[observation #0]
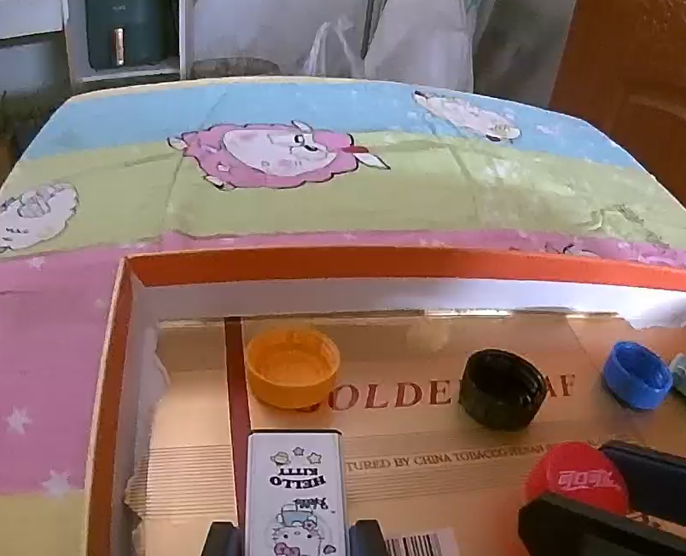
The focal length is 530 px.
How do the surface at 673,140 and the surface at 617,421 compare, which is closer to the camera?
The surface at 617,421
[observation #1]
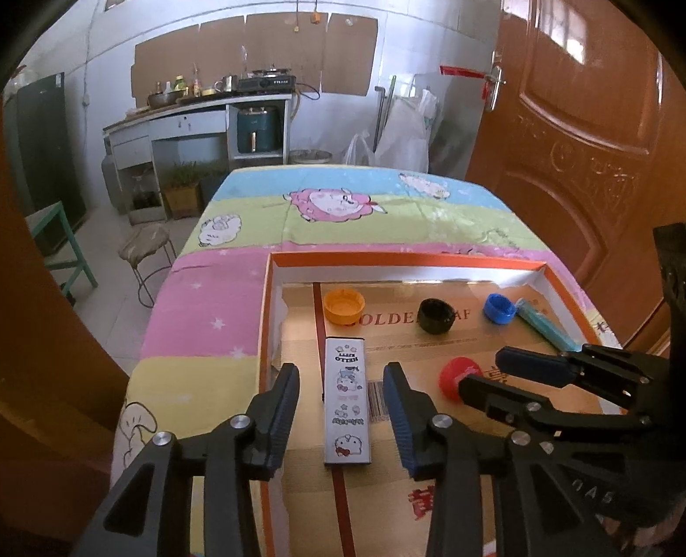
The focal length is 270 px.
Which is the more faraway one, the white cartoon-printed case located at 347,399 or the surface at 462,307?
The surface at 462,307
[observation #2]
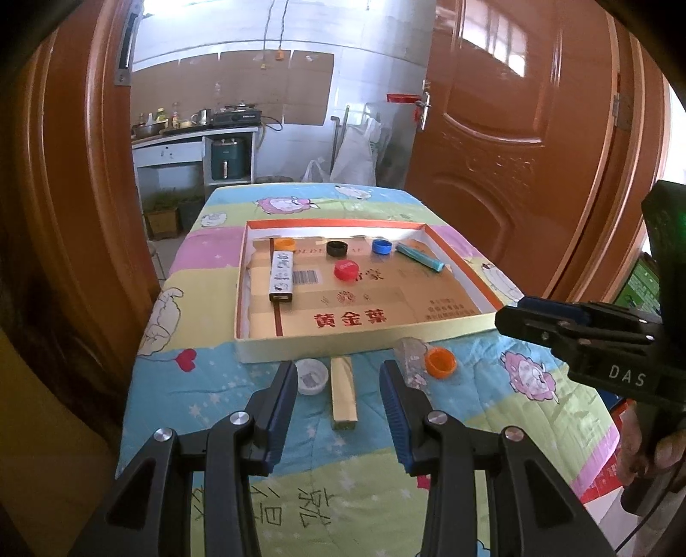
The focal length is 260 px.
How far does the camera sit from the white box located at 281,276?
288 millimetres
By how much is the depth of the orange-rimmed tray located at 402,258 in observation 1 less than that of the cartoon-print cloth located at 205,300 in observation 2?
41 millimetres
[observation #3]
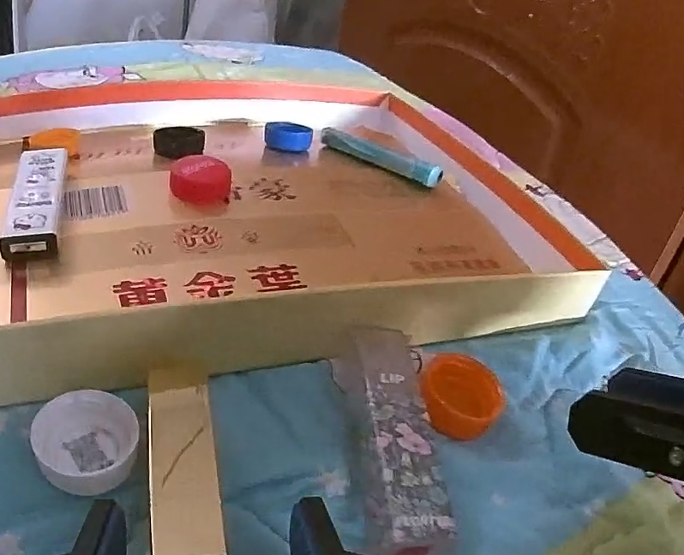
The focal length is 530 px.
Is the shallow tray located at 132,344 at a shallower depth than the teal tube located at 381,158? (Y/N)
Y
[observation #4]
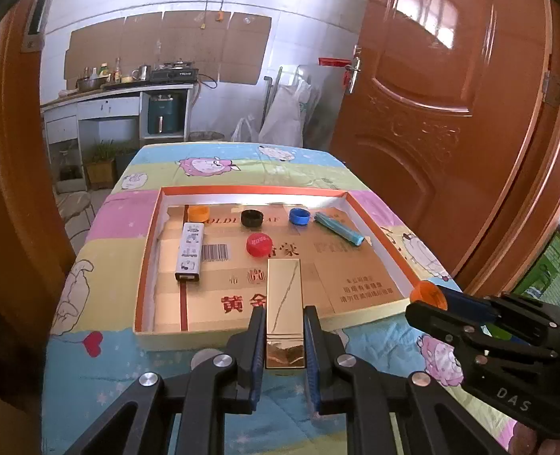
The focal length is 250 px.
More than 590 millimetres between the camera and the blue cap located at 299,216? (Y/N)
N
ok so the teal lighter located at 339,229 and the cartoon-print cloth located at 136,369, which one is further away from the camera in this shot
The teal lighter
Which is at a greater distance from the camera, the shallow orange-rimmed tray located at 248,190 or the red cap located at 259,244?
The shallow orange-rimmed tray
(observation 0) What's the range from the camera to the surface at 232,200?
273 millimetres
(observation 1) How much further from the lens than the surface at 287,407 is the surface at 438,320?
101 millimetres
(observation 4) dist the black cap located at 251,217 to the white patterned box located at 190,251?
113 millimetres
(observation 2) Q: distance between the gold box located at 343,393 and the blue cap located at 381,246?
241 millimetres
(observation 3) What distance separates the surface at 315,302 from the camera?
164 millimetres
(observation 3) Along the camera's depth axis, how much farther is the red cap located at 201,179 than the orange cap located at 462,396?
60 millimetres
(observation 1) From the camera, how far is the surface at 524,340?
194 millimetres
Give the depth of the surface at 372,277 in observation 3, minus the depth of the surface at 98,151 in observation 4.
-1234 millimetres
